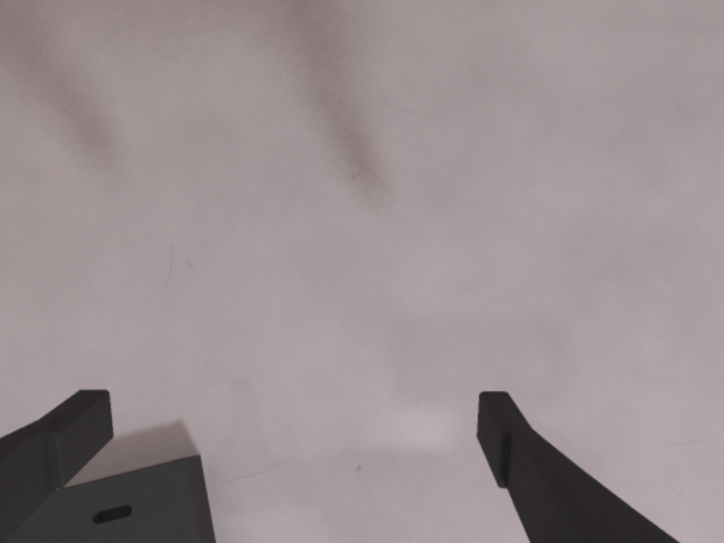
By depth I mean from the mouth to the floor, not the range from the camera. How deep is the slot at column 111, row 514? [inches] about 0.3 in
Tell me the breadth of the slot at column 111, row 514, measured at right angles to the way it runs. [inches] about 0.2 in
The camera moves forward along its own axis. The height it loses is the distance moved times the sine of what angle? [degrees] about 74°
